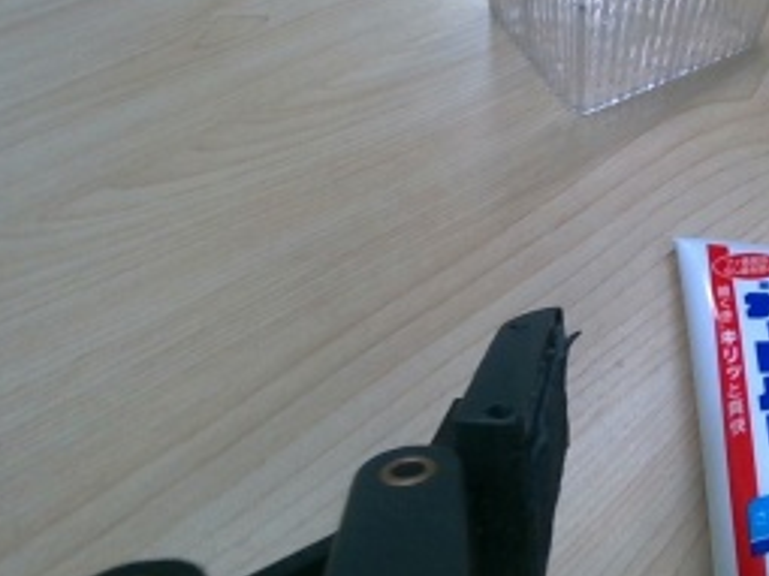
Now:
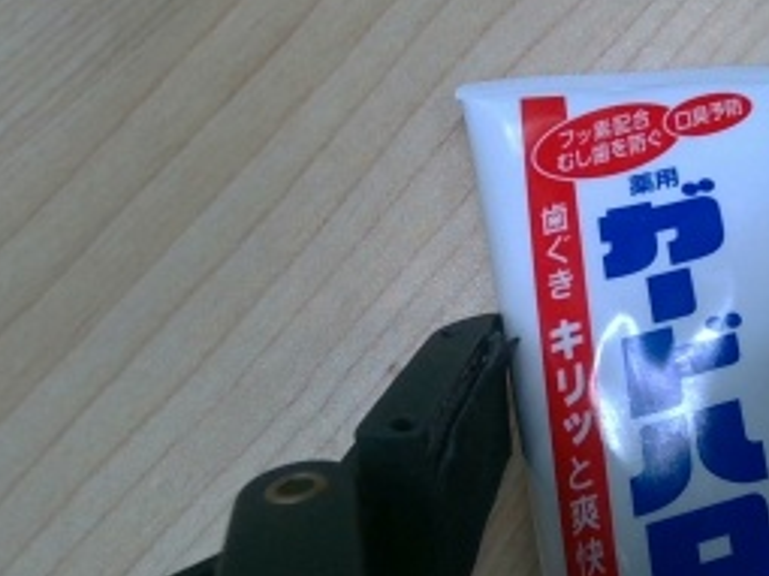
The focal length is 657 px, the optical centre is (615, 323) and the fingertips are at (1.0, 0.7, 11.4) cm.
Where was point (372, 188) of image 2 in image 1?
[620, 277]
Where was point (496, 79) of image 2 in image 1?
[687, 240]
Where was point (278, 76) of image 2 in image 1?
[581, 222]
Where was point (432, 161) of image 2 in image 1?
[651, 270]
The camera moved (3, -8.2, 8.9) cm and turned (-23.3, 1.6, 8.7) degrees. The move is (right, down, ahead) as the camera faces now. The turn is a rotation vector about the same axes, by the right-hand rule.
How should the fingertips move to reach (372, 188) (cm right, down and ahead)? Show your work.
Same point in image 1: (620, 277)
Lens distortion: small
Without the rotation = (620, 277) rotated by (23.3, -1.6, -8.7) degrees = (571, -14)
Parallax in y = -14 - 188 = -202 px
Pixels from centre = -14 - 323 = -337 px
Depth = (focal length · move down - pixels from centre · move ahead) / parallax = (657 · (-8.2) - (-337) · 8.9) / (-202) = (-5387.4 - (-2999.3)) / (-202) = -2388.1 / (-202) = 11.8 cm
Right of the camera = (x - centre x) · depth / focal length = (372 - 615) · 11.8 / 657 = -4.4 cm
Down from the camera = (y - centre y) · depth / focal length = (188 - 323) · 11.8 / 657 = -2.4 cm
Offset = (right, down, depth) - fingertips = (-4.4, -2.4, 11.8) - (1.0, 0.7, 11.4) = (-5.4, -3.1, 0.4) cm
Is that point where the fingertips would close? no
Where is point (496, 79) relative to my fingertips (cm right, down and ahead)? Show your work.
Same point in image 1: (687, 240)
Lens distortion: small
Without the rotation = (687, 240) rotated by (23.3, -1.6, -8.7) degrees = (640, -73)
Parallax in y = -73 - 79 = -152 px
Pixels from centre = -73 - 323 = -396 px
Depth = (focal length · move down - pixels from centre · move ahead) / parallax = (657 · (-8.2) - (-396) · 8.9) / (-152) = (-5387.4 - (-3524.4)) / (-152) = -1863 / (-152) = 12.3 cm
Right of the camera = (x - centre x) · depth / focal length = (496 - 615) · 12.3 / 657 = -2.2 cm
Down from the camera = (y - centre y) · depth / focal length = (79 - 323) · 12.3 / 657 = -4.6 cm
Offset = (right, down, depth) - fingertips = (-2.2, -4.6, 12.3) - (1.0, 0.7, 11.4) = (-3.2, -5.3, 0.9) cm
Is that point where the fingertips would close? no
